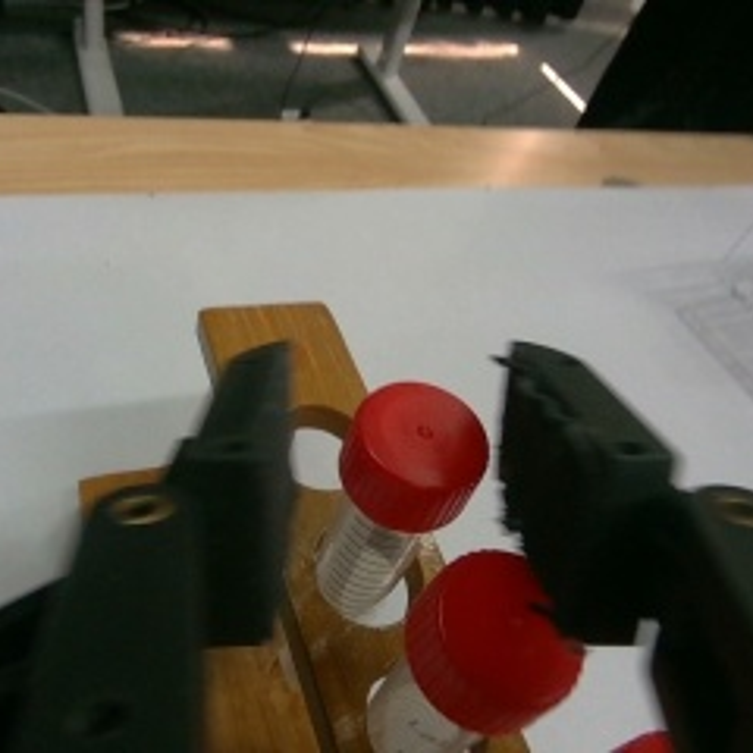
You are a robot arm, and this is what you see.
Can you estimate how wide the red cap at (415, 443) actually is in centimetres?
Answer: 1.7 cm
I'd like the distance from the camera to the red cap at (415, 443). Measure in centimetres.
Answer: 8.7 cm
